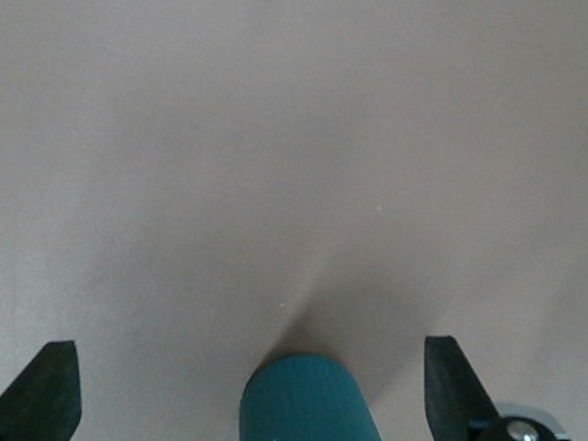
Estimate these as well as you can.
side-to-side offset of the cup from fingertips
Roughly is fine.

Right: 22 millimeters.

Vertically, in the tool's frame, how far is it from the tool tip's line to the cup? Roughly is fine.

Down: 102 millimeters.

What's the z-distance of the cup from the camera? Roughly is fine.

289 millimeters.

